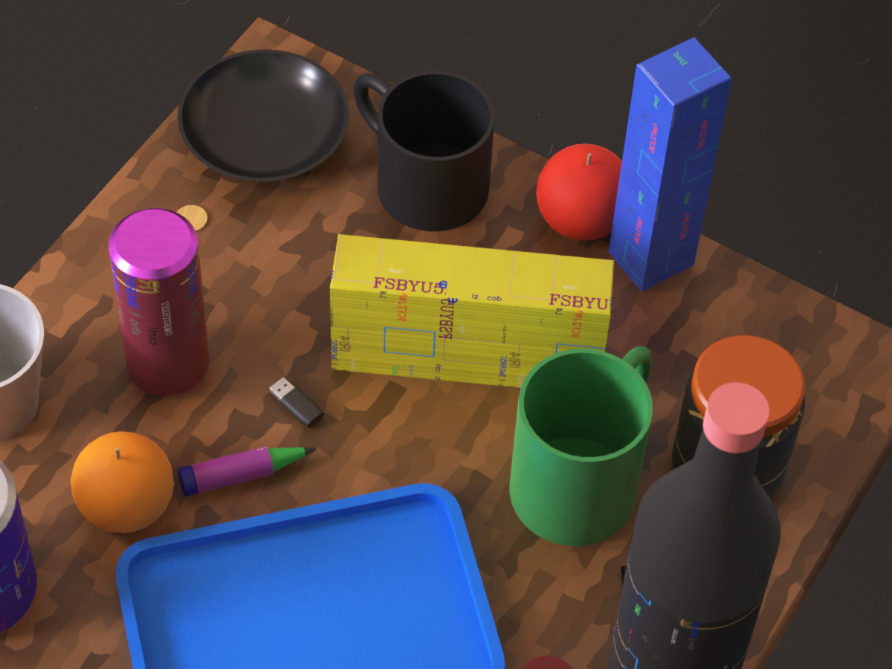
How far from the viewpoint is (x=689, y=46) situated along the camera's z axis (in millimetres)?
1387

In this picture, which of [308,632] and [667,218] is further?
[667,218]

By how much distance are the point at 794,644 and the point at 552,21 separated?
2.590 feet

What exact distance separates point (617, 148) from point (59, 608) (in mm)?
1198

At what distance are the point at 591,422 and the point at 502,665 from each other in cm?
17.3

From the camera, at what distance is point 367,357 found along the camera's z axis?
1.459 meters

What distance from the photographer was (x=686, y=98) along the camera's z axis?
1364mm

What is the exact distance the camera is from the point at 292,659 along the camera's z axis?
4.444 feet

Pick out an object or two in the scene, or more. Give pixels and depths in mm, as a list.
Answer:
- box (668,162): 1407 mm
- can (160,300): 1370 mm

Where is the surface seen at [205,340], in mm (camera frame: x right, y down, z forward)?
(-152, 4, 1443)

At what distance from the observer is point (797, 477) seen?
4.725ft

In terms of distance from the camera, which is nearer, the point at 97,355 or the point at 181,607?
the point at 181,607

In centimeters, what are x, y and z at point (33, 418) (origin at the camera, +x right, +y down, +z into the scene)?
(-26.0, 5.3, 144.8)

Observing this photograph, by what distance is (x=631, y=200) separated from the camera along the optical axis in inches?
57.81

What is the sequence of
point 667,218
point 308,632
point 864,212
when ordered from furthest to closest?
point 864,212 > point 667,218 > point 308,632

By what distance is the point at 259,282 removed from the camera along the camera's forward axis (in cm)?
151.3

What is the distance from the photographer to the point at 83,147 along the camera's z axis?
95.09 inches

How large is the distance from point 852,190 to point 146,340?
3.903 ft
